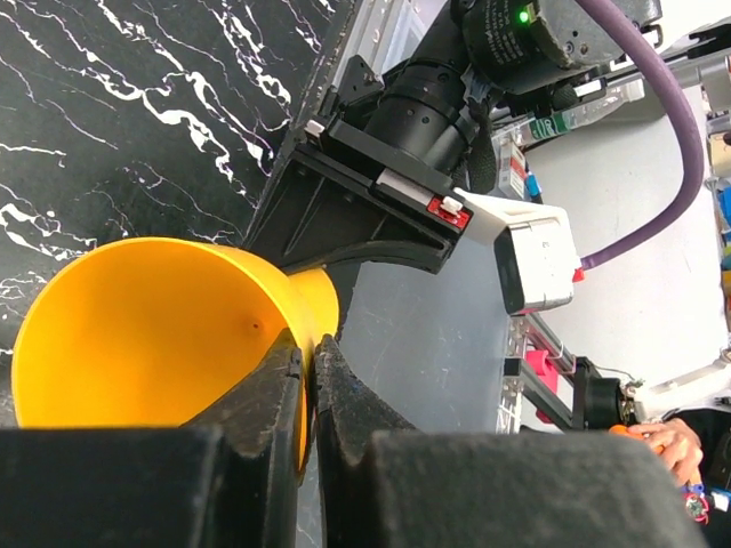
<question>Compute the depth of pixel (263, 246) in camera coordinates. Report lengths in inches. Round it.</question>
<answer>11 inches</answer>
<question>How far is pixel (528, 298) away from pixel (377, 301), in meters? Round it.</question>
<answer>0.34 meters</answer>
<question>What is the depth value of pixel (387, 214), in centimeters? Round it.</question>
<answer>26 centimeters</answer>
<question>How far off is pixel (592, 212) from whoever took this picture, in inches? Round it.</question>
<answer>105 inches</answer>
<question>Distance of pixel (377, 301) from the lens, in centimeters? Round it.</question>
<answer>58 centimeters</answer>
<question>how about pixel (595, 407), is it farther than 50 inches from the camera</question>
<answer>no</answer>
